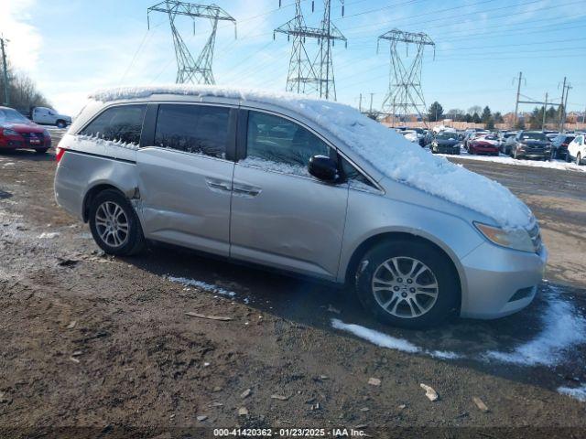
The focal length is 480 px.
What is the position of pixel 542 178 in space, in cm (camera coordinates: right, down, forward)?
(868, -142, 1669)

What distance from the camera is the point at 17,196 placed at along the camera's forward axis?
8.41 meters

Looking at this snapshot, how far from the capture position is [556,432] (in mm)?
2670

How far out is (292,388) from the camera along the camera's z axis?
2.96 metres

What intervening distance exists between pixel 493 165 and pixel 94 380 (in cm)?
2365

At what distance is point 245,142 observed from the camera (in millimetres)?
4293

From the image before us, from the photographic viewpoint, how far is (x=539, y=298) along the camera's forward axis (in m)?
4.58

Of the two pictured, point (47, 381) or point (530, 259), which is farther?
point (530, 259)

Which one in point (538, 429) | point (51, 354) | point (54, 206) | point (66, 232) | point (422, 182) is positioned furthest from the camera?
point (54, 206)

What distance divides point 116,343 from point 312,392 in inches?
57.2

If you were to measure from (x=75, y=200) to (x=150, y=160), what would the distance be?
4.03ft

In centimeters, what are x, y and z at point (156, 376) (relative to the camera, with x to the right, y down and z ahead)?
(-86, 99, 302)

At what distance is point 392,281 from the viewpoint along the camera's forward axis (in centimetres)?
378

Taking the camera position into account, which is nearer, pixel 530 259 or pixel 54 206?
pixel 530 259

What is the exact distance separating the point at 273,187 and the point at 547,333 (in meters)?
2.52

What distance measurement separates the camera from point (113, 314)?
152 inches

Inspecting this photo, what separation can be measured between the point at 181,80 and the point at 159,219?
32.3 meters

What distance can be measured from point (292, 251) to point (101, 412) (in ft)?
6.34

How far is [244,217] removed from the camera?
13.8 ft

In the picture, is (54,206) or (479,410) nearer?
(479,410)

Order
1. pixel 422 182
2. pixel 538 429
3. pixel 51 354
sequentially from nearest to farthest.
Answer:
pixel 538 429 → pixel 51 354 → pixel 422 182

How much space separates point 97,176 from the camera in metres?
5.04

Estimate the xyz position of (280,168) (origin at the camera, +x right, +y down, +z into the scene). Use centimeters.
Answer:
(-11, -43, 411)
